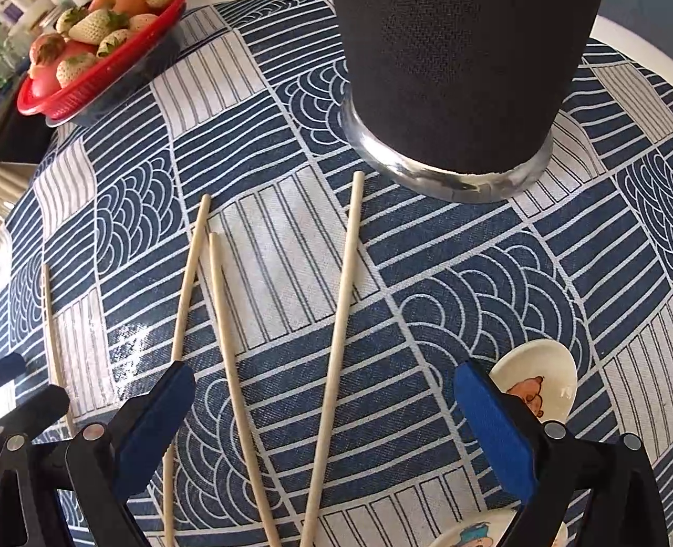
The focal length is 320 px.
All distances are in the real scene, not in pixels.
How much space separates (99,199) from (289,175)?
0.150 m

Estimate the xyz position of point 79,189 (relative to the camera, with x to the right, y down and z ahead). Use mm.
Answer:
(-203, -67, 189)

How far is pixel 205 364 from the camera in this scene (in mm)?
134

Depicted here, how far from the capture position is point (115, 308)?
15.2 centimetres

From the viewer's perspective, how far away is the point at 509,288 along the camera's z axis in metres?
0.121

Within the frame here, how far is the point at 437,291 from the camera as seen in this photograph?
0.415ft

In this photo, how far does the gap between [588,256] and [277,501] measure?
0.177 metres

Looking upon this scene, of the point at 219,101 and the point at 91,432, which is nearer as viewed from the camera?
the point at 91,432

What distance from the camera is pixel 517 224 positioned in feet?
0.422

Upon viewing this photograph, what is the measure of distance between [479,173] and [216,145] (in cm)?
14.5

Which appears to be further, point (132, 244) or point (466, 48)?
point (132, 244)

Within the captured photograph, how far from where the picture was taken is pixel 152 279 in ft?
0.501

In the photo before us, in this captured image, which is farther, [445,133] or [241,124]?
[241,124]

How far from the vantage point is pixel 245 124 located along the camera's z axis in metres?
0.173

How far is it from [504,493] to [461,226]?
0.383 ft

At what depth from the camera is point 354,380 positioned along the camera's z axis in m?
0.122

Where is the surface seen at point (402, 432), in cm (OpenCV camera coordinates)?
(2.6, 6.1, 11.2)

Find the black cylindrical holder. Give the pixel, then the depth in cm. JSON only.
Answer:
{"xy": [453, 39], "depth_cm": 7.1}
